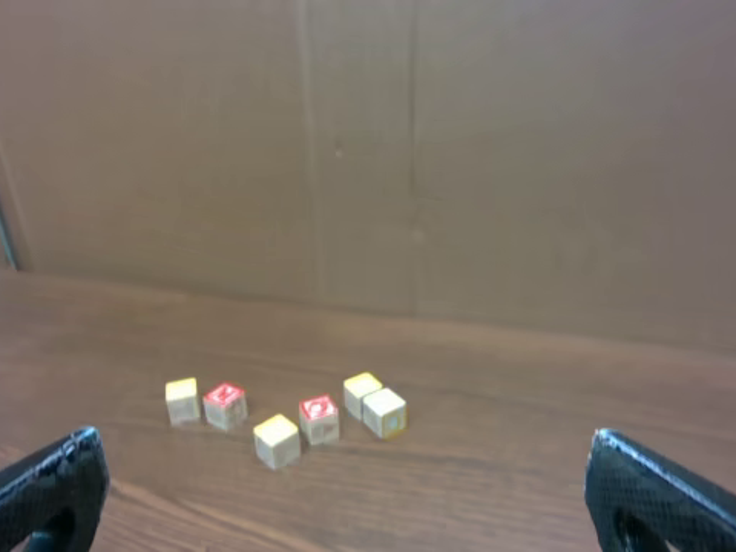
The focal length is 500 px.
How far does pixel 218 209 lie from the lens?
75.4cm

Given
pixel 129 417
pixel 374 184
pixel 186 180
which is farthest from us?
pixel 186 180

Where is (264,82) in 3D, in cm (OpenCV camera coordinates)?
(-13.8, -25.9, 65.5)

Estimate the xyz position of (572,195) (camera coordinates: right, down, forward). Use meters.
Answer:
(0.235, -0.093, 0.583)

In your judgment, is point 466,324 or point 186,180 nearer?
point 466,324

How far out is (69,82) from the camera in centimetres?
77.2

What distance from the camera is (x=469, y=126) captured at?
59.2 cm

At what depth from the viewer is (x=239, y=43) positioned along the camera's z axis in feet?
2.123

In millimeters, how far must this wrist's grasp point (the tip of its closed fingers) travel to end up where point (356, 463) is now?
371

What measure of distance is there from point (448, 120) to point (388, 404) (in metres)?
0.340

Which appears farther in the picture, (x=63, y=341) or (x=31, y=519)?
(x=63, y=341)

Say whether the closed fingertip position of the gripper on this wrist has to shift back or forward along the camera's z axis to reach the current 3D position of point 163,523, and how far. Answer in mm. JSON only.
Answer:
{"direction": "forward", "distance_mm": 289}

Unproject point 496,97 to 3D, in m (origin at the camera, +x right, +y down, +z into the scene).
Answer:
(0.145, -0.204, 0.572)

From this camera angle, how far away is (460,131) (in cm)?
59.8

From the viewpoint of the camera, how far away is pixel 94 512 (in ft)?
0.292

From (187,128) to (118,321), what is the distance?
0.306 meters

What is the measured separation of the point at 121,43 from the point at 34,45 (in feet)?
0.625

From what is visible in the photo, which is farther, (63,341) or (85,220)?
(85,220)

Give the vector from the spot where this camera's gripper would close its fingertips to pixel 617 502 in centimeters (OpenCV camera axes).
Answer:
(4.8, 0.4, -0.8)

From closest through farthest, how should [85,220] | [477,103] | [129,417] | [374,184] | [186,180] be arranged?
1. [129,417]
2. [477,103]
3. [374,184]
4. [186,180]
5. [85,220]

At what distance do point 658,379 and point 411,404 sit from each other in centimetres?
26.6

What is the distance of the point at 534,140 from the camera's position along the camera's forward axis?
0.575m

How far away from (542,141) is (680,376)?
0.294 metres

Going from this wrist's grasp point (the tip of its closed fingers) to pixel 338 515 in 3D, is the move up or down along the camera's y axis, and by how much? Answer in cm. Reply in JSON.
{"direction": "down", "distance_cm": 15.3}

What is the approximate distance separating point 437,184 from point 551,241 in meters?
0.153

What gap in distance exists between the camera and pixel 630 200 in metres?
0.566

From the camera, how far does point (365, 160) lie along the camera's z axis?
2.124 feet
